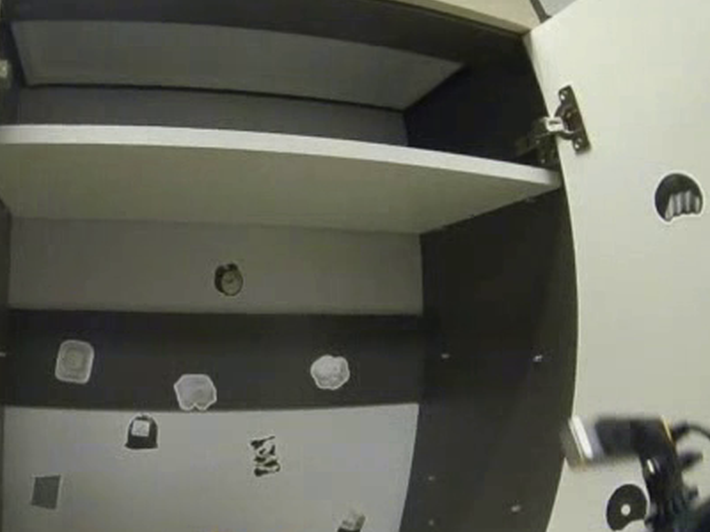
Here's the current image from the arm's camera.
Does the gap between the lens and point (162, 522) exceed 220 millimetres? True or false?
True
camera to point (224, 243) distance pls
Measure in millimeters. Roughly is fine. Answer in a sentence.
The picture puts point (224, 243) at a depth of 526 millimetres.
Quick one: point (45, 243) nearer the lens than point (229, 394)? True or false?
True
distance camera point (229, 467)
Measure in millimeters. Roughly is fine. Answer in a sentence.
Measured from the camera, point (229, 467) is 522 millimetres away.
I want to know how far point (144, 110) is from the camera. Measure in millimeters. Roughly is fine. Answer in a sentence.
The distance between the lens and point (144, 110) is 518 millimetres.
